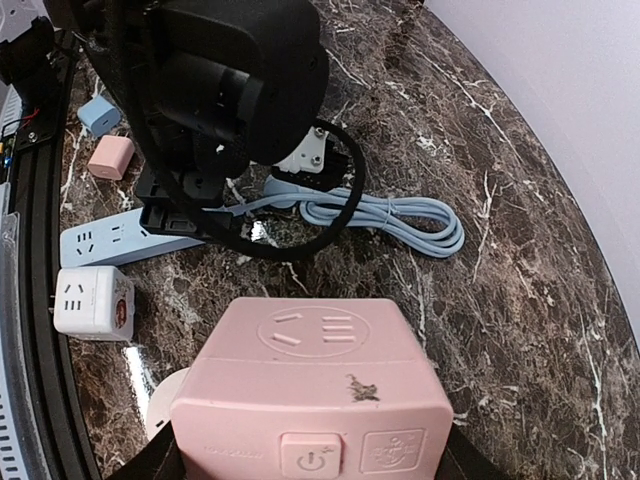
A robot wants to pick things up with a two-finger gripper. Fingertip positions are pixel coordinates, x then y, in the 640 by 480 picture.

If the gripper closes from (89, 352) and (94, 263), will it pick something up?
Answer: Yes

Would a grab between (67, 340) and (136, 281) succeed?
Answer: Yes

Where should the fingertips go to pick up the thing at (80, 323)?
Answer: [[93, 353], [102, 262]]

